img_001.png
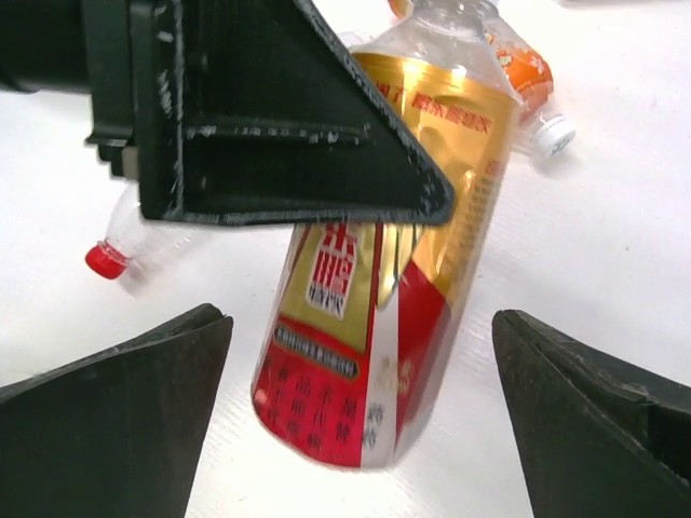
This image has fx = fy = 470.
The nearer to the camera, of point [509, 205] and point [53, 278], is point [509, 205].
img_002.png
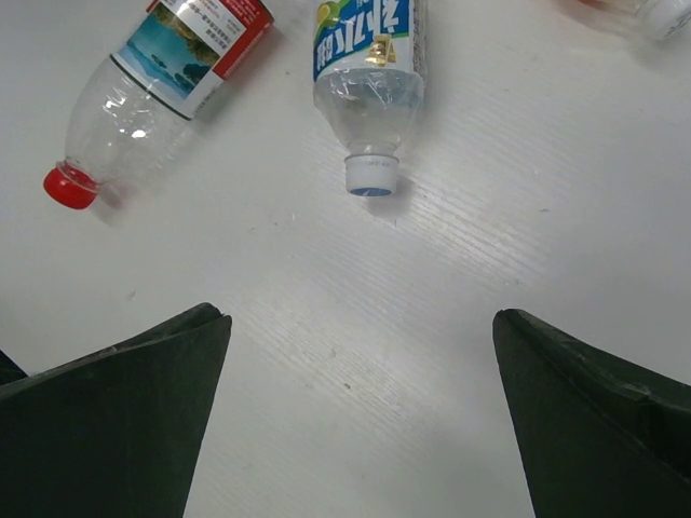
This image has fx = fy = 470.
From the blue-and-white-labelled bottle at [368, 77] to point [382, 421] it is 20.5 cm.
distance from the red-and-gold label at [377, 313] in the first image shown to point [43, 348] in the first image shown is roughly 42.1 cm
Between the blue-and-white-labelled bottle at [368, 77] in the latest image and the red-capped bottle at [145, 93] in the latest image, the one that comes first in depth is the blue-and-white-labelled bottle.
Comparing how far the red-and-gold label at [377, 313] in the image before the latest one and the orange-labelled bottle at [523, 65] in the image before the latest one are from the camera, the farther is the orange-labelled bottle.
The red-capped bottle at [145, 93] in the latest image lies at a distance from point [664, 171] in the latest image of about 31.8 cm.
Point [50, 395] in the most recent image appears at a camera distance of 7.6 cm.
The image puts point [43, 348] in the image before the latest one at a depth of 44.3 cm.
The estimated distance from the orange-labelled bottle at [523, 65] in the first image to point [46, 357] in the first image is 48.4 cm.
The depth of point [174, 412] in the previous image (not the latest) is 11.1 cm.
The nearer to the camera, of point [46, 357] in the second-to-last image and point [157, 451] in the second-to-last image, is point [157, 451] in the second-to-last image.
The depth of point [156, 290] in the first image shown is 43.4 cm.
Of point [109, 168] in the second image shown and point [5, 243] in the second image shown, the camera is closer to point [109, 168] in the second image shown.
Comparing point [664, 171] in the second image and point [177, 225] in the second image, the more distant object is point [177, 225] in the second image.
